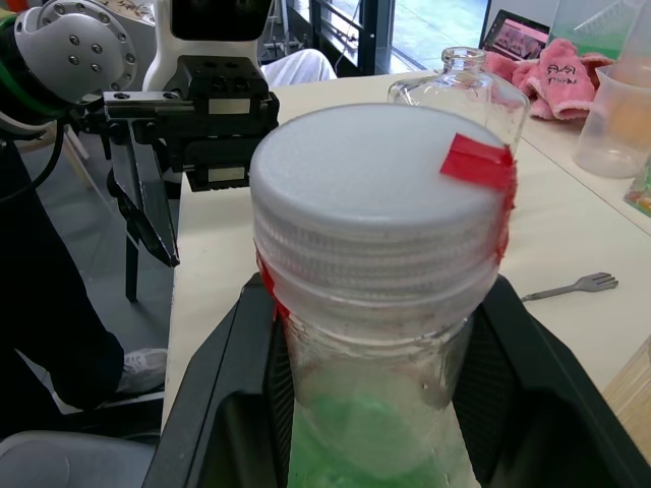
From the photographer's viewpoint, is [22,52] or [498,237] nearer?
[498,237]

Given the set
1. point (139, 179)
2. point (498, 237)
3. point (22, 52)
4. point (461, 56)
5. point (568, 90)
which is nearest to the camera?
point (498, 237)

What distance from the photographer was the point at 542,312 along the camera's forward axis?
0.269 m

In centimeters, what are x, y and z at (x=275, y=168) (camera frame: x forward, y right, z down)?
(6.0, -0.8, -1.1)

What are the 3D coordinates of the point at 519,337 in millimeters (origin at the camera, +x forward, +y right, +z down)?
(63, 31, 15)

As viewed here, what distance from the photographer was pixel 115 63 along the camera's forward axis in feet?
0.746

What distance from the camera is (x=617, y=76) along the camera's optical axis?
386 millimetres

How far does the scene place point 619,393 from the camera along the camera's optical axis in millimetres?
162

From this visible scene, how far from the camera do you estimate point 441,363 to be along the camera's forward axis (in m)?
0.067

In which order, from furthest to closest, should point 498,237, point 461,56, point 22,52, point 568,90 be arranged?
point 568,90
point 461,56
point 22,52
point 498,237

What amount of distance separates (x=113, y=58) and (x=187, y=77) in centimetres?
10.3

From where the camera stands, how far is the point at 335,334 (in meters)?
0.061

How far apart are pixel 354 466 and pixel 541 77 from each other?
1.806 feet

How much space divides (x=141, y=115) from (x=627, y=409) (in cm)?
21.6

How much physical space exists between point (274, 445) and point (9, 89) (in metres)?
0.268

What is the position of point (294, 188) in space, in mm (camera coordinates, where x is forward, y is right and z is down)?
(56, -4, -7)

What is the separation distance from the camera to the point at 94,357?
0.812m

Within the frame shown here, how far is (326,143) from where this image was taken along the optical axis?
0.066 meters

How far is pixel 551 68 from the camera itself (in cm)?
49.4

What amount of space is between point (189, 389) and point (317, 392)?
24mm

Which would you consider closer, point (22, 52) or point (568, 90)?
point (22, 52)

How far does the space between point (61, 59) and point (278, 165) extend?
8.93 inches
